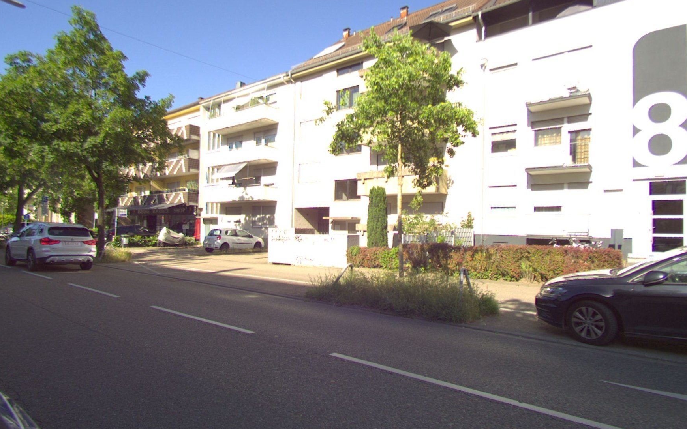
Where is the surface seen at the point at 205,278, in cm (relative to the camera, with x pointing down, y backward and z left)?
(208, -1285, 458)

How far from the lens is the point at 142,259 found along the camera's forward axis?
20183 millimetres

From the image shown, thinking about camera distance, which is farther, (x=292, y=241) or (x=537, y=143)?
(x=537, y=143)

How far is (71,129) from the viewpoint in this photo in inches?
616

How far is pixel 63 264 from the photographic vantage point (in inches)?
491

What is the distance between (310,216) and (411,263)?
607 inches

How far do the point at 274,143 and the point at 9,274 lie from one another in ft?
58.8

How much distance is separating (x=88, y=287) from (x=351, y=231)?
50.4 ft

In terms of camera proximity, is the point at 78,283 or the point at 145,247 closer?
the point at 78,283

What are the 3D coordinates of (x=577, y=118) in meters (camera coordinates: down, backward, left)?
(-3.89, -17.03, -9.80)

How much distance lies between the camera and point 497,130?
18.9 meters

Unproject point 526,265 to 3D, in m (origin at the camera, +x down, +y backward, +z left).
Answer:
(1.36, -10.95, -4.95)

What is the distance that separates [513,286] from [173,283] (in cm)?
983

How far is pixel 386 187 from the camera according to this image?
806 inches

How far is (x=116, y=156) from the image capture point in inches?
675

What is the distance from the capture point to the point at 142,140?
796 inches

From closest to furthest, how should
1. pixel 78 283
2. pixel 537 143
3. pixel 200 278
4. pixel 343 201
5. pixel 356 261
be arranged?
1. pixel 78 283
2. pixel 200 278
3. pixel 356 261
4. pixel 537 143
5. pixel 343 201

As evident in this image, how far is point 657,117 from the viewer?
15.4 meters

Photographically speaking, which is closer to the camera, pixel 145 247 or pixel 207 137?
pixel 145 247

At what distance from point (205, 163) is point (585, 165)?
27237mm

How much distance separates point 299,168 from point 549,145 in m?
14.6

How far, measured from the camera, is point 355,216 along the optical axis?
23.4 metres

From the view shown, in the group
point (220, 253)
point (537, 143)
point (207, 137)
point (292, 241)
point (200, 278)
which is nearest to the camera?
point (200, 278)
